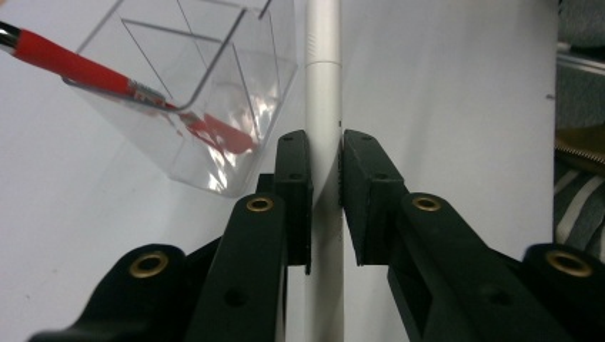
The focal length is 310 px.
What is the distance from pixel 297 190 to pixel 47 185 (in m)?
0.239

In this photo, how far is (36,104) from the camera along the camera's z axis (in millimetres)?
254

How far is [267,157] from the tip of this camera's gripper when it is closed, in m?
0.119

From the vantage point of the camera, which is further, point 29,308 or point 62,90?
point 62,90

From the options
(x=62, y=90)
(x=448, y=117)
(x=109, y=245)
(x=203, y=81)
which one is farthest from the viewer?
(x=62, y=90)

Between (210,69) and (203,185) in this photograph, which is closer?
(210,69)

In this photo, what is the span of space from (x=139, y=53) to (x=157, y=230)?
0.365ft

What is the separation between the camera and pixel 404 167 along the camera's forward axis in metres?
0.216

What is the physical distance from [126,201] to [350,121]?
170 millimetres

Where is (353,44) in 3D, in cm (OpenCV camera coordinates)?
(4.3, -10.8, 26.4)

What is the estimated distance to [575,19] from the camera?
3.676 ft

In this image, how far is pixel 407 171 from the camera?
0.703ft

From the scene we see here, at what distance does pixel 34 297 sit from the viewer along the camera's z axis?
0.193m

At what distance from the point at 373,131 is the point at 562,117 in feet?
3.525

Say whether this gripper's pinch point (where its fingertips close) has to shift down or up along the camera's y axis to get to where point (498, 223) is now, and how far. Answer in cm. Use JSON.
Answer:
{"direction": "down", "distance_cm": 3.1}

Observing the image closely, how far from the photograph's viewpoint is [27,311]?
18.9 cm

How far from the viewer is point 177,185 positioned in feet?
0.718

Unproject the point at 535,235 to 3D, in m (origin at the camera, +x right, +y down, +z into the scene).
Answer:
(0.146, 0.040, 0.192)

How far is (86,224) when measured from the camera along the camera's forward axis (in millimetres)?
210

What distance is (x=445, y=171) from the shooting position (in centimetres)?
21.3

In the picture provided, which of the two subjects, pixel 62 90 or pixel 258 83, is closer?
pixel 258 83

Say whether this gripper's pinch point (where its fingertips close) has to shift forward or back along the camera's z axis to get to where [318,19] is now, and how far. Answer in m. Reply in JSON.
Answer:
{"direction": "back", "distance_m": 0.018}

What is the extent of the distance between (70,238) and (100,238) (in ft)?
0.069

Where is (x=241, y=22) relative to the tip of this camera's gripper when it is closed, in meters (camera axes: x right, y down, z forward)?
(-0.038, -0.070, 0.029)

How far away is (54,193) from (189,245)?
0.364 feet

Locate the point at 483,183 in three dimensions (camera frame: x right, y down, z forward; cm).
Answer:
(12.2, 0.8, 20.8)

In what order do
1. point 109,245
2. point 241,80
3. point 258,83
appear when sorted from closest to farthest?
point 241,80
point 258,83
point 109,245
